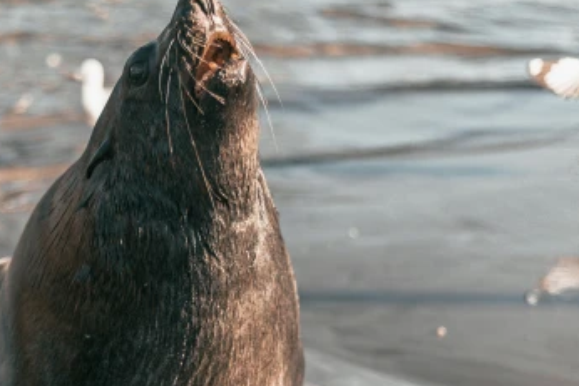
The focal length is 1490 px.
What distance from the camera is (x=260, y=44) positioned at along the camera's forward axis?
12.4 m

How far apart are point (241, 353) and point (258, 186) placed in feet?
1.39

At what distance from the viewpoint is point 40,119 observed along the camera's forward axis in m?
10.2

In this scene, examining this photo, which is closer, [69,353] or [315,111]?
[69,353]

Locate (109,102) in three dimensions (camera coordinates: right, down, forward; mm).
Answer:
(-466, -234, 3838)

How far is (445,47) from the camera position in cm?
1236

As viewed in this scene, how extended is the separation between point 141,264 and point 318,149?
5674mm

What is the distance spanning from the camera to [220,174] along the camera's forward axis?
365 centimetres

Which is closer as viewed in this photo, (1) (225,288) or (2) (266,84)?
(1) (225,288)

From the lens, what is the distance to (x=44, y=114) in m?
10.3

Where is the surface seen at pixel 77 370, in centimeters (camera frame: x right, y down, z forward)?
(-53, 45, 370)

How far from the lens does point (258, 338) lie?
3.79m

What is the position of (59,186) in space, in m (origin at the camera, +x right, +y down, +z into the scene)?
(-0.62, -0.02, 3.97)

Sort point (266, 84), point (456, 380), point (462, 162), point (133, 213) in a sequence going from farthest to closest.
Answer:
point (266, 84) → point (462, 162) → point (456, 380) → point (133, 213)

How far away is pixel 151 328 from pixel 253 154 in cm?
50

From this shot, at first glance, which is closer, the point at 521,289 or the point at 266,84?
the point at 521,289

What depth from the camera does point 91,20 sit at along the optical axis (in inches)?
518

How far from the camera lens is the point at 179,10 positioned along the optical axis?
11.7ft

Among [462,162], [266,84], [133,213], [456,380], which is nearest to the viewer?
[133,213]

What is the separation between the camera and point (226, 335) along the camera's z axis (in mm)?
3712

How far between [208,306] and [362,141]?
231 inches

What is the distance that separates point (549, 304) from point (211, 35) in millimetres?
3296

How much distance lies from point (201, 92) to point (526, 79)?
8.06 meters
